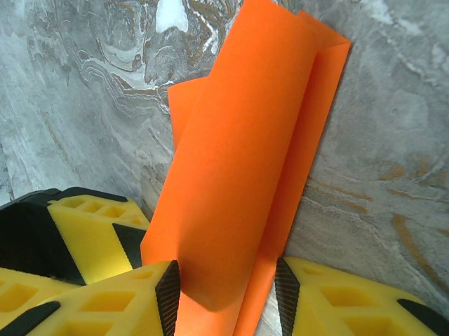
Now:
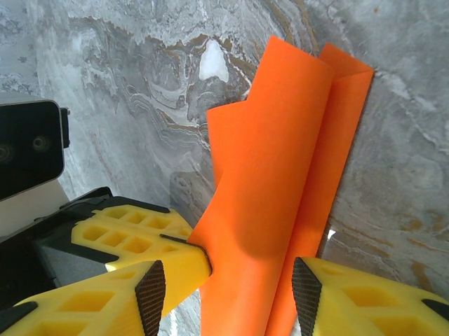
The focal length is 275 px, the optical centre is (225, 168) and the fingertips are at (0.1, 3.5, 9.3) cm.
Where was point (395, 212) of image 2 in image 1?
[374, 160]
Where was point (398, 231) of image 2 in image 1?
[377, 182]
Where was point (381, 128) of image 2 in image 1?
[359, 63]
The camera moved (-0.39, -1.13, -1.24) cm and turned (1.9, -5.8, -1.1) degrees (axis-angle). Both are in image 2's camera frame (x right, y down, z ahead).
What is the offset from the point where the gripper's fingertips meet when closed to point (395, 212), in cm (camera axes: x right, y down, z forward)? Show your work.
In image 1: (374, 160)
Lens distortion: small
Corrected for the turn = (374, 160) rotated by (-1.9, 5.8, 1.1) degrees = (412, 172)
Parallax in y = 172 − 212 = -40 px
Pixels from centre = 172 − 168 = 4 px
Depth = (focal length × move down − pixels from centre × move ahead) / parallax = (275 × (-1.13) − 4 × (-1.24)) / (-40) = (-310.75 − (-4.96)) / (-40) = -305.79 / (-40) = 7.6 cm
Right of the camera = (x − centre x) × depth / focal length = (395 − 225) × 7.6 / 275 = 4.7 cm
Down from the camera = (y − centre y) × depth / focal length = (212 − 168) × 7.6 / 275 = 1.2 cm
Offset = (right, down, depth) − fingertips = (4.7, 1.2, 7.6) − (0.1, 3.5, 9.3) = (4.6, -2.3, -1.7) cm
Between the fingers? no
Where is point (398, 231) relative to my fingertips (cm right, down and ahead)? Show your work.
In image 1: (377, 182)
Lens distortion: small
Corrected for the turn = (377, 182) rotated by (-1.9, 5.8, 1.1) degrees = (416, 196)
Parallax in y = 196 − 231 = -35 px
Pixels from centre = 196 − 168 = 28 px
Depth = (focal length × move down − pixels from centre × move ahead) / parallax = (275 × (-1.13) − 28 × (-1.24)) / (-35) = (-310.75 − (-34.72)) / (-35) = -276.03 / (-35) = 7.9 cm
Right of the camera = (x − centre x) × depth / focal length = (398 − 225) × 7.9 / 275 = 5.0 cm
Down from the camera = (y − centre y) × depth / focal length = (231 − 168) × 7.9 / 275 = 1.8 cm
Offset = (right, down, depth) − fingertips = (5.0, 1.8, 7.9) − (0.1, 3.5, 9.3) = (4.9, -1.7, -1.4) cm
Between the fingers? no
